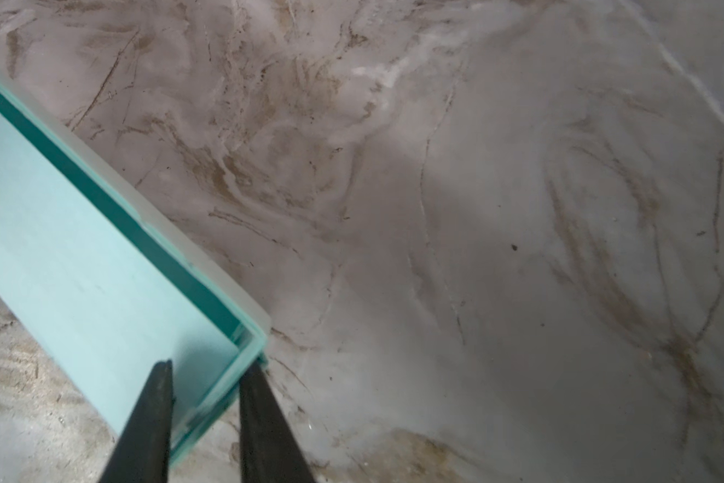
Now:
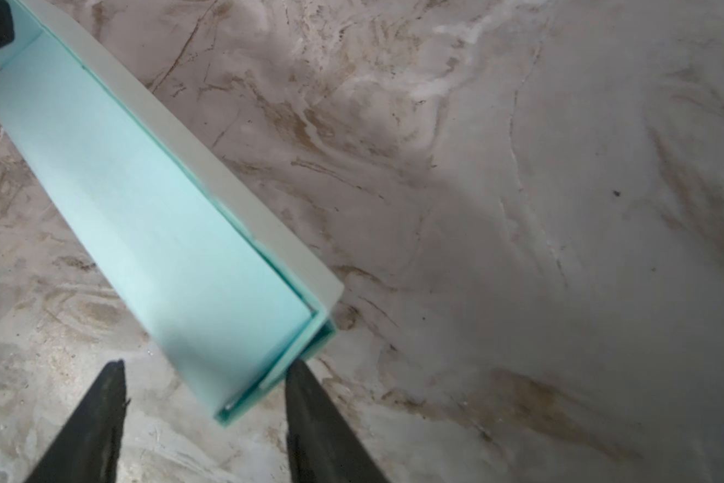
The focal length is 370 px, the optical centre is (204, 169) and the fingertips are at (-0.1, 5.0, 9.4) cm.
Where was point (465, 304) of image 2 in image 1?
[370, 363]
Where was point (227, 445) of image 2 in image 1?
out of view
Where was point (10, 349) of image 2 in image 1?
out of view
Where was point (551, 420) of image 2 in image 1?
[443, 478]
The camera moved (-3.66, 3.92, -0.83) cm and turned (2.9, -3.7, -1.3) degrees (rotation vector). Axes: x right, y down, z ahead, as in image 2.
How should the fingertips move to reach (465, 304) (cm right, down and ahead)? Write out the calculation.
Same point in image 1: (370, 363)
Lens distortion: small
With the camera's turn undone = (370, 363) rotated by (-2.9, 3.7, 1.3) degrees = (400, 399)
Parallax in y = 399 - 304 = 95 px
Pixels from centre = 399 - 169 = 230 px
Depth = (focal length * move down - pixels from centre * move ahead) / parallax = (370 * 3.92 - 230 * (-0.83)) / 95 = (1450.4 - (-190.9)) / 95 = 1641.3 / 95 = 17.3 cm
Right of the camera ~ 12.2 cm
Down from the camera ~ 5.9 cm
From the fingertips = (right, down, depth) - fingertips = (12.2, 5.9, 17.3) - (-0.1, 5.0, 9.4) = (12.3, 0.9, 7.9) cm
Would closing now pinch that exact spot? no
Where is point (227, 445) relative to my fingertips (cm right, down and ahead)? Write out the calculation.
Same point in image 1: out of view, so can't triangulate
Depth ~ 18.3 cm
Right of the camera ~ 1.1 cm
Down from the camera ~ 12.8 cm
From the fingertips = (right, down, depth) - fingertips = (1.1, 12.8, 18.3) - (-0.1, 5.0, 9.4) = (1.2, 7.8, 8.9) cm
Would closing now pinch that exact spot? no
